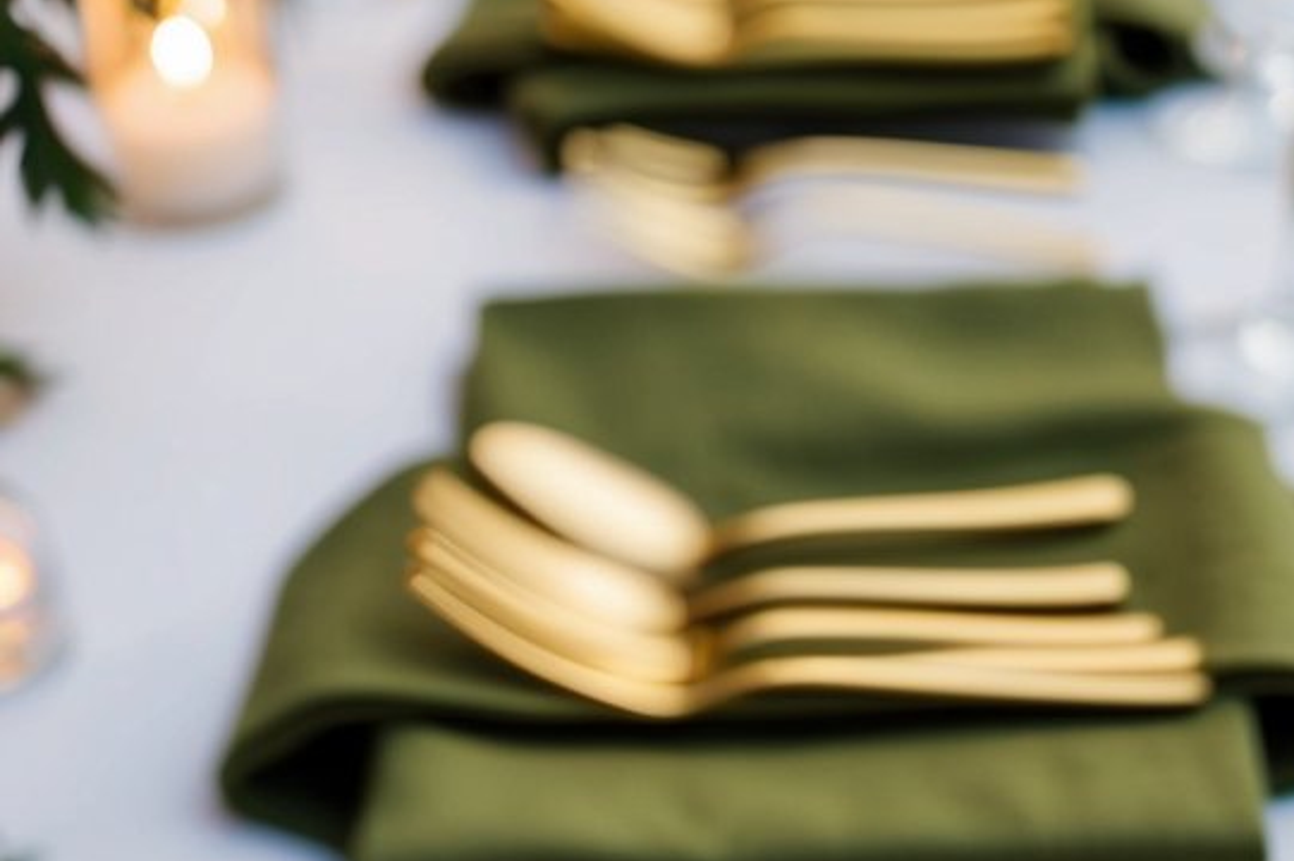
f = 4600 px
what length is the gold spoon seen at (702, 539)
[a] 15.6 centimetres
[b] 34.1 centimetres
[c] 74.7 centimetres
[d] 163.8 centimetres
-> [a] 15.6 centimetres
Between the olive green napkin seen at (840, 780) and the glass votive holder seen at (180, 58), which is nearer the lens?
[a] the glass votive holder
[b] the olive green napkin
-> [b] the olive green napkin
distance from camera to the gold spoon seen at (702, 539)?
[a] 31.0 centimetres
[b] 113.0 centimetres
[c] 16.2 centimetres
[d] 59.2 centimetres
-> [b] 113.0 centimetres
